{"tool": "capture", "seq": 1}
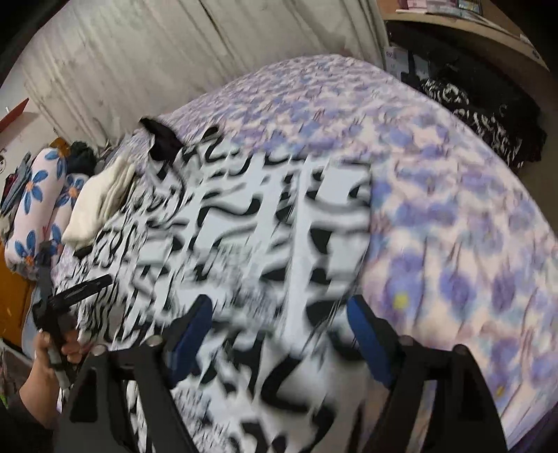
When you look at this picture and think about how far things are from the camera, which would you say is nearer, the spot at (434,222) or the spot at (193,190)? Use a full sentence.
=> In this photo, of the spot at (434,222) and the spot at (193,190), the one closer to the camera is the spot at (434,222).
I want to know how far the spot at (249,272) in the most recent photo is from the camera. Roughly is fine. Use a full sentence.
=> Along the camera's viewing axis, the spot at (249,272) in the most recent photo is 237 mm out.
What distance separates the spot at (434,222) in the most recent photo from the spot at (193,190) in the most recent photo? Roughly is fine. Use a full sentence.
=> The 3D distance between the spot at (434,222) in the most recent photo and the spot at (193,190) in the most recent photo comes to 402 mm.
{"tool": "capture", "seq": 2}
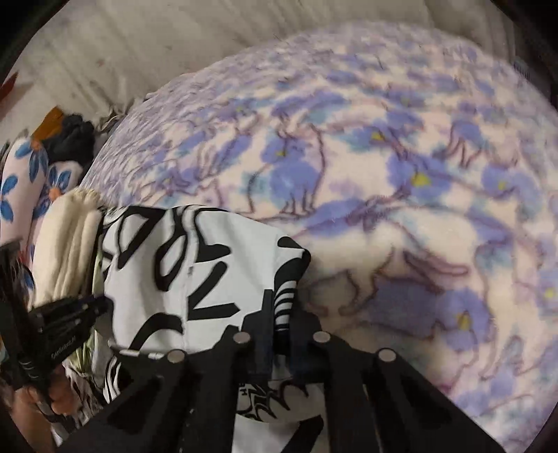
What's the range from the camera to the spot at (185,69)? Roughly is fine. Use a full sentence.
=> The distance from the camera to the spot at (185,69) is 715 mm.
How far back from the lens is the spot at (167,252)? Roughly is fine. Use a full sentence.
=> Looking through the camera, the spot at (167,252) is about 170 mm away.
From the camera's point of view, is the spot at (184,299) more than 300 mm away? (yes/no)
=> no
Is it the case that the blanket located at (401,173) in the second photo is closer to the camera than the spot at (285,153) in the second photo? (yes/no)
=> yes
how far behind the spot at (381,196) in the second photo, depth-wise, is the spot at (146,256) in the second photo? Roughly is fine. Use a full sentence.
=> The offset in depth of the spot at (146,256) in the second photo relative to the spot at (381,196) in the second photo is 24 mm.
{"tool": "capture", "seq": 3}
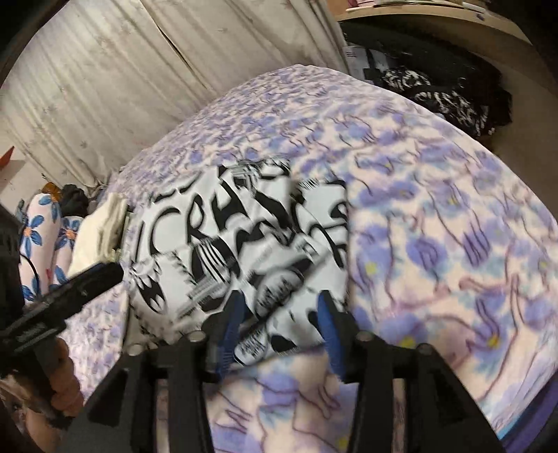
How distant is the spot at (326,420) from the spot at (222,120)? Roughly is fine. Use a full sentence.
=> The Euclidean distance from the spot at (222,120) to the spot at (326,420) measures 846 mm.
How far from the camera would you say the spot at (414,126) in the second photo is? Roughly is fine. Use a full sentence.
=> Along the camera's viewing axis, the spot at (414,126) in the second photo is 154 mm out.
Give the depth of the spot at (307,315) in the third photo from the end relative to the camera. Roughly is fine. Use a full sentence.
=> Judging by eye, the spot at (307,315) in the third photo from the end is 175 mm from the camera.
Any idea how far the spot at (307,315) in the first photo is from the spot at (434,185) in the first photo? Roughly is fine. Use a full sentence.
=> The vector from the spot at (307,315) in the first photo to the spot at (434,185) in the first photo has a length of 235 mm.
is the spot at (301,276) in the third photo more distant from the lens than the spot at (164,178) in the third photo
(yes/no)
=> no
